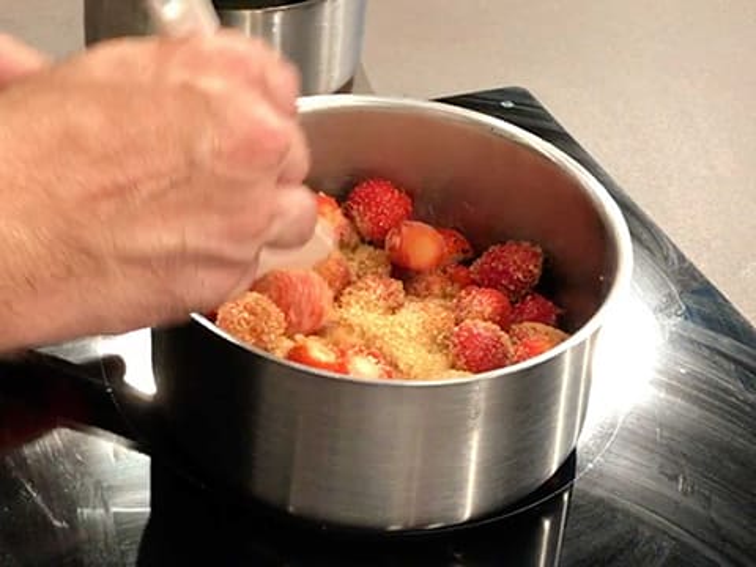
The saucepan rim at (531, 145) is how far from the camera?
~34.3 in
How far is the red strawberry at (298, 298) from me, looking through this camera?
~32.4 in
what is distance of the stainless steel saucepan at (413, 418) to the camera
~29.3 in
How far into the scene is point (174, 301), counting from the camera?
~27.8 in
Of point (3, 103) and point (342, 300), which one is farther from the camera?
point (342, 300)
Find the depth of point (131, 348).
~34.2 in
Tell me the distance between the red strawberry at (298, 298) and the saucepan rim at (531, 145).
~4.9 in
